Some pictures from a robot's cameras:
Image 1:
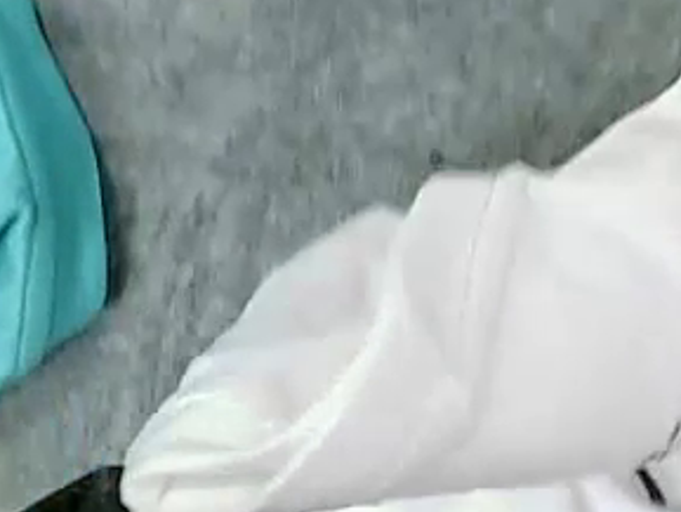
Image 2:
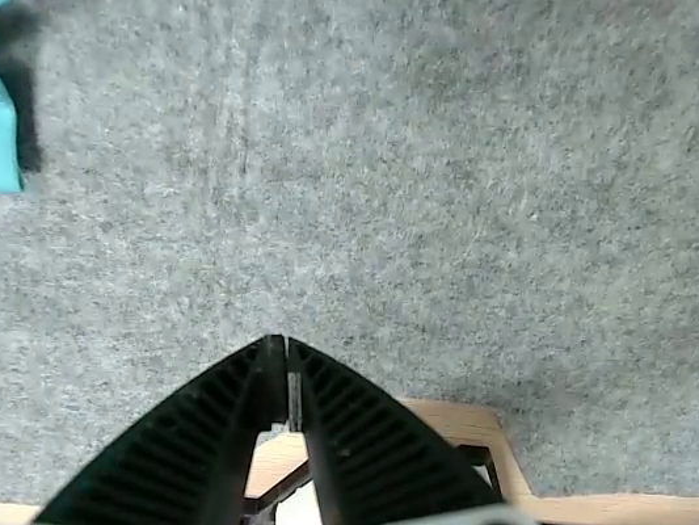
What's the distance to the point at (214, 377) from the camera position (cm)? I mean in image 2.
11
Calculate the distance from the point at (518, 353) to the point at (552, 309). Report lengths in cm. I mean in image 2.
2
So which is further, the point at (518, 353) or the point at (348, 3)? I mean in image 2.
point at (518, 353)
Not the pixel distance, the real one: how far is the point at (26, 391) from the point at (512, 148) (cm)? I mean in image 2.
20
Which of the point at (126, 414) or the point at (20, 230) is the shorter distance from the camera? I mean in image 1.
point at (20, 230)
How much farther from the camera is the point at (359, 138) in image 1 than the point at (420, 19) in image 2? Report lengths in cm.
9
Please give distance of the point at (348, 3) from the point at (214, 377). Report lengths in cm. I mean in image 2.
11
